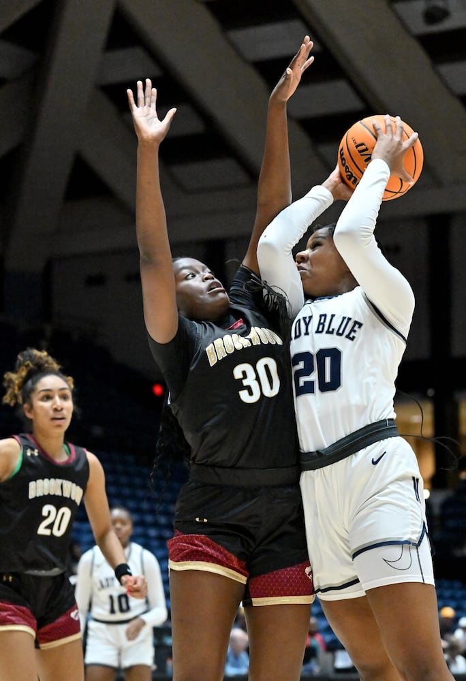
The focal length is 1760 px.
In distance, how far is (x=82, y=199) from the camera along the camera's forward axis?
3800cm

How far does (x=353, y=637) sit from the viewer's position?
20.1 feet

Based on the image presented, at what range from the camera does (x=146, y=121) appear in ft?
20.4

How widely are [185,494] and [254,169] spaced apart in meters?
27.0

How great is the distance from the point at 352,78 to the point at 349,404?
75.6 ft

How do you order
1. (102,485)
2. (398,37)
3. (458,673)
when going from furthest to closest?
(398,37), (458,673), (102,485)

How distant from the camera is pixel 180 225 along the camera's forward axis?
36.3m

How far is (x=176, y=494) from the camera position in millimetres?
33175

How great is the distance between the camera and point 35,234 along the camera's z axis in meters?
36.4

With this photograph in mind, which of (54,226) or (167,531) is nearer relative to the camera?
(167,531)

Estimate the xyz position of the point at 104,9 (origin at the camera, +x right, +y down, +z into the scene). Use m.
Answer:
(-1.97, -5.09, 27.10)

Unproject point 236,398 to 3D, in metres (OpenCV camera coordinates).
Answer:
(0.01, 0.21, 6.25)

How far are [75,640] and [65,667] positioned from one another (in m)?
0.17

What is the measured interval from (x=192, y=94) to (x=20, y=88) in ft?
10.3

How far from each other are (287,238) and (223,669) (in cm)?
160

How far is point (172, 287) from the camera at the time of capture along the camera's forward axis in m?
6.13

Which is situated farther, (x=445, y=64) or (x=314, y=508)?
(x=445, y=64)

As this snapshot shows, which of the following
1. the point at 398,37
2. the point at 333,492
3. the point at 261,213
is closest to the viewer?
the point at 333,492

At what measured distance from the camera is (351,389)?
602cm

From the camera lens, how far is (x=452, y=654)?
1779cm

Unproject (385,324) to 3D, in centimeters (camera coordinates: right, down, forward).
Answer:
(54, -6, 623)

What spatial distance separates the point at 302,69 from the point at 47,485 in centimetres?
279
